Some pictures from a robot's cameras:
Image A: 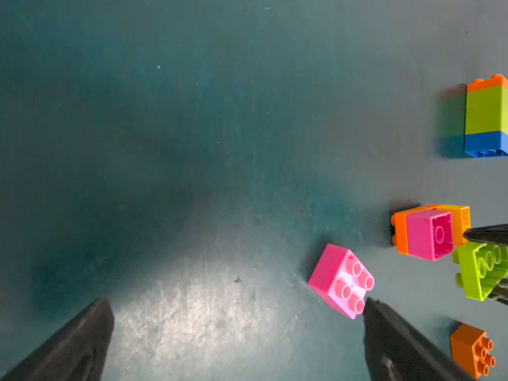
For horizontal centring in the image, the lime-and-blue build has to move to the left.
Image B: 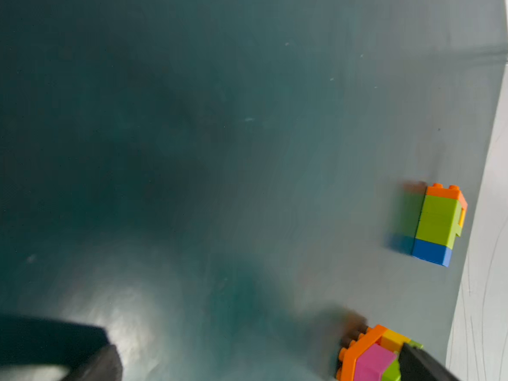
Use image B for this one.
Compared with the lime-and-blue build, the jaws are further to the left in the image.
